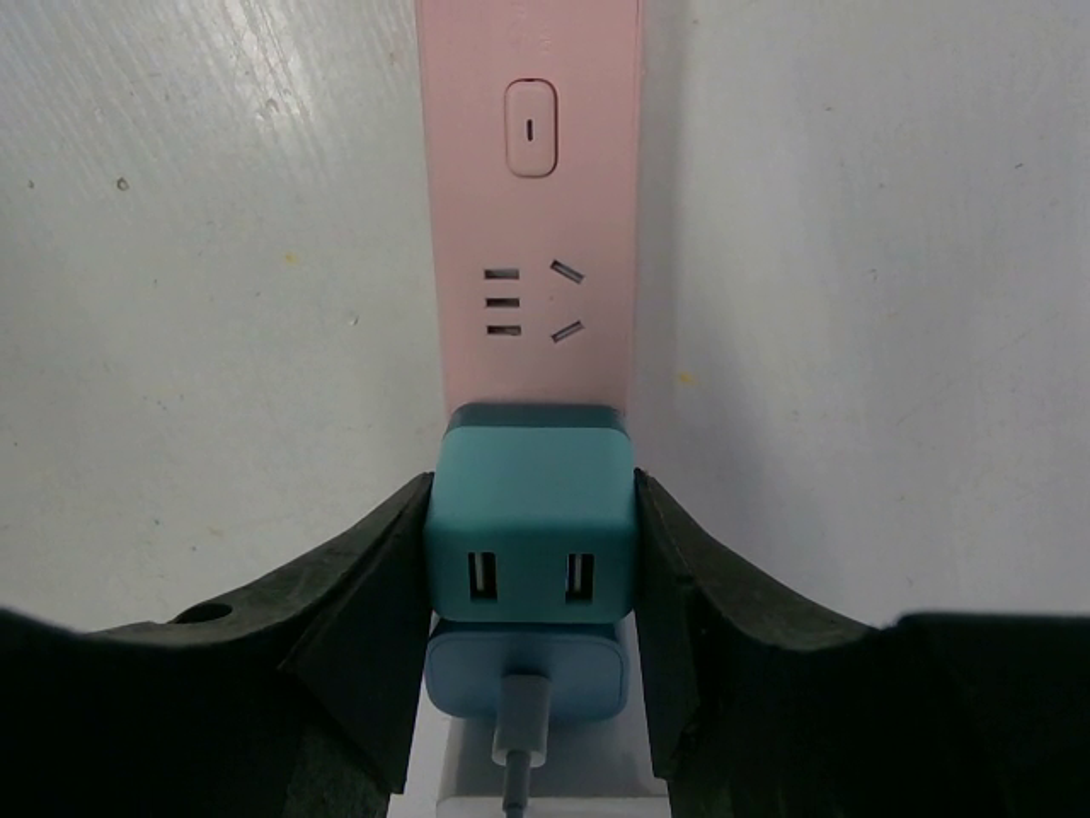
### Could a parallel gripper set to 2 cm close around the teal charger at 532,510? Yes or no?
No.

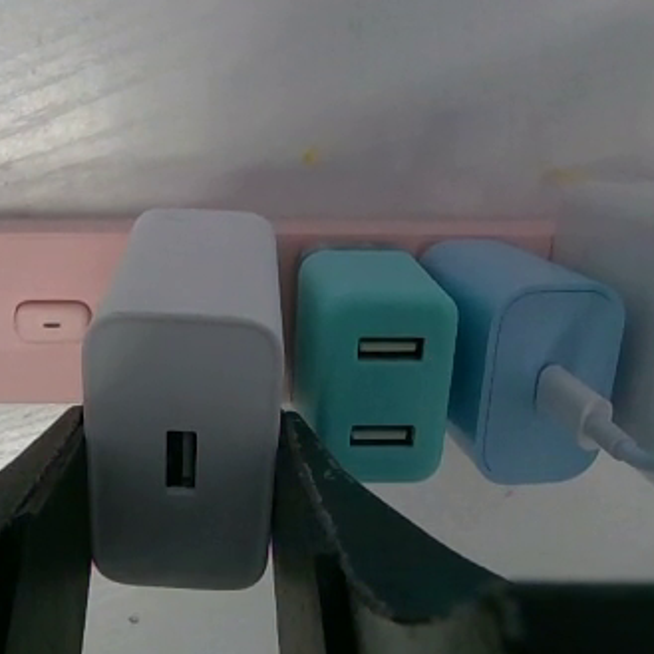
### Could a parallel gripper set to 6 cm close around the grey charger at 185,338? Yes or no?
Yes.

